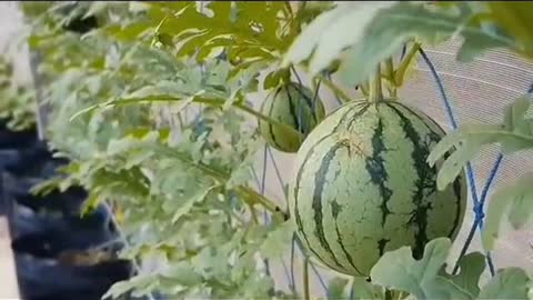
From the camera, how far is pixel column 33, row 167? Report lengths in m. Answer in a sentence.
In camera coordinates, pixel column 33, row 167 has a depth of 5.27 m.
the camera and the black planting pot near column 63, row 227 less than 2.3 m apart?
no
What's the camera's distance to the blue rope near column 470, row 170? Report lengths in m. Answer in a sentence.
Seen from the camera, the blue rope near column 470, row 170 lies at a depth of 1.80 m.
Depth-wise, which is further back, the plant stem near column 197, row 101 or the large striped watermelon near column 372, row 186? Answer in a sentence.
Comparing how far the plant stem near column 197, row 101 and the large striped watermelon near column 372, row 186 are from the camera, the farther is the plant stem.
Give the depth of the watermelon stem near column 404, row 65 relative to the camera. Report lengths in m. Answer in a sentence.
Along the camera's viewing axis, the watermelon stem near column 404, row 65 is 1.80 m out.
Say the depth of pixel column 355, row 38. Report lengths in m. Answer in a sentence.
The camera is separated from pixel column 355, row 38 by 1.18 m.
Is the camera closer to pixel column 171, row 167 than to pixel column 333, row 201?
no
